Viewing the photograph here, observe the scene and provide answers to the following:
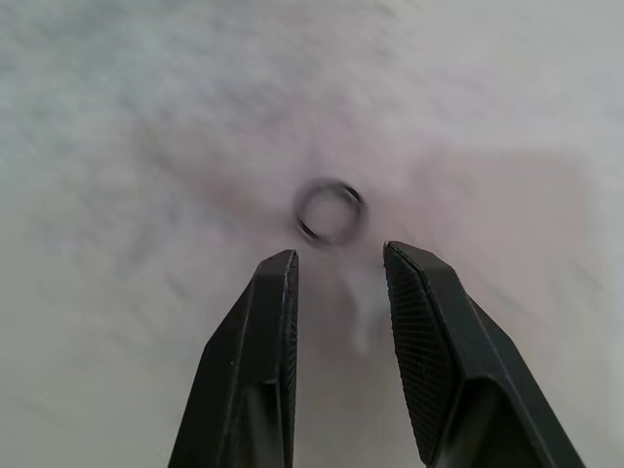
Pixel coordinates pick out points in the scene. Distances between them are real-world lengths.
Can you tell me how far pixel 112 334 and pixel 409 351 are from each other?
2.85 inches

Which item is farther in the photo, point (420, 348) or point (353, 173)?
point (353, 173)

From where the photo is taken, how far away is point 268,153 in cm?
11.3

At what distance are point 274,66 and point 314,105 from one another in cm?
2.0

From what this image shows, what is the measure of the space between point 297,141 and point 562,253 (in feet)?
0.255

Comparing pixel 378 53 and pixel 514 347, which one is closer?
pixel 514 347

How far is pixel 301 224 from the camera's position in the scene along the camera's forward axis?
10.5 cm

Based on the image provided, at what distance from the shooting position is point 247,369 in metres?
0.061

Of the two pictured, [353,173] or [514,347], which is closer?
[514,347]

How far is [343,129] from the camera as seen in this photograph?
115mm

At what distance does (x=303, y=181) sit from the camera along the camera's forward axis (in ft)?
0.359

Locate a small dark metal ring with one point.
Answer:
[331, 213]

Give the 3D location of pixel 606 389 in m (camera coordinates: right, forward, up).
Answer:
(0.066, 0.083, -0.034)

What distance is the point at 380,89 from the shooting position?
11.9 centimetres

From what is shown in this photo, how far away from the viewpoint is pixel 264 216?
10.6 centimetres

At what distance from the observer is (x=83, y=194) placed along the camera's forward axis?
0.368 ft

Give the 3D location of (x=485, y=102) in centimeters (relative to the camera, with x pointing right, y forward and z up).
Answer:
(5.4, 11.5, 4.0)

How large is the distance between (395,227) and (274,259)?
3.5 cm
